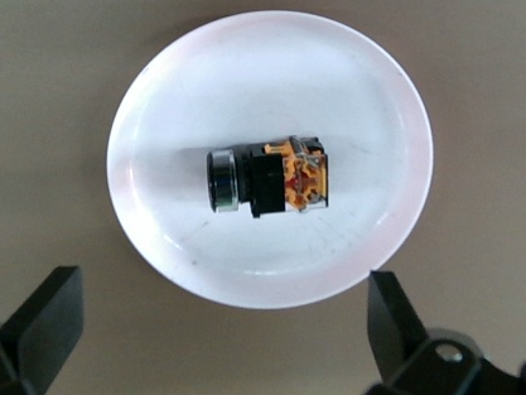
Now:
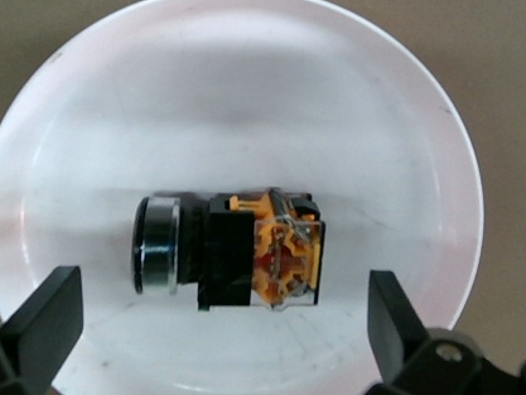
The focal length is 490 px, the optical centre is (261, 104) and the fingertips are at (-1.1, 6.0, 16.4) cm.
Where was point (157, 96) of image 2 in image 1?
[209, 85]
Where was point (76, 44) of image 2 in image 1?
[156, 61]
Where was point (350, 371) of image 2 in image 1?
[357, 252]
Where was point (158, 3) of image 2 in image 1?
[206, 28]
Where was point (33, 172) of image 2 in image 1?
[134, 143]
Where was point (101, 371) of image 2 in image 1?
[192, 267]
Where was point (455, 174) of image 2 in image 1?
[413, 114]
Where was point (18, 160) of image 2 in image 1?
[126, 137]
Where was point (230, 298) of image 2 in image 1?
[272, 208]
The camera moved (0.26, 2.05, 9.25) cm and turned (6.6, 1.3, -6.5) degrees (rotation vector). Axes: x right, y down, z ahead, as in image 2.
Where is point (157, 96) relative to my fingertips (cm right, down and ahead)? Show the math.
In image 1: (209, 85)
Lens distortion: small
Without the rotation = (209, 85) rotated by (-6.6, -1.3, 6.5) degrees = (197, 135)
Disparity in x = 197 − 157 = 40 px
Pixels from centre = 197 − 261 = -64 px
Depth = (focal length × move right − pixels from centre × move ahead) ÷ disparity = (490 × 0.26 − (-64) × 9.25) ÷ 40 = (127.4 − (-592)) ÷ 40 = 719.4 ÷ 40 = 18.0 cm
Right of the camera = (x − centre x) × depth ÷ focal length = (157 − 261) × 18.0 ÷ 490 = -3.8 cm
Down from the camera = (y − centre y) × depth ÷ focal length = (96 − 104) × 18.0 ÷ 490 = -0.3 cm
From the fingertips = (right, down, depth) − fingertips = (-3.8, -0.3, 18.0) − (-1.1, 6.0, 16.4) = (-2.7, -6.3, 1.6) cm
Is that point where the fingertips would close? no
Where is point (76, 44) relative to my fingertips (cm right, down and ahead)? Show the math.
In image 1: (156, 61)
Lens distortion: small
Without the rotation = (156, 61) rotated by (-6.6, -1.3, 6.5) degrees = (147, 105)
Disparity in x = 147 − 76 = 71 px
Pixels from centre = 147 − 261 = -114 px
Depth = (focal length × move right − pixels from centre × move ahead) ÷ disparity = (490 × 0.26 − (-114) × 9.25) ÷ 71 = (127.4 − (-1054.5)) ÷ 71 = 1181.9 ÷ 71 = 16.6 cm
Right of the camera = (x − centre x) × depth ÷ focal length = (76 − 261) × 16.6 ÷ 490 = -6.3 cm
Down from the camera = (y − centre y) × depth ÷ focal length = (44 − 104) × 16.6 ÷ 490 = -2.0 cm
From the fingertips = (right, down, depth) − fingertips = (-6.3, -2.0, 16.6) − (-1.1, 6.0, 16.4) = (-5.2, -8.0, 0.2) cm
Is that point where the fingertips would close? no
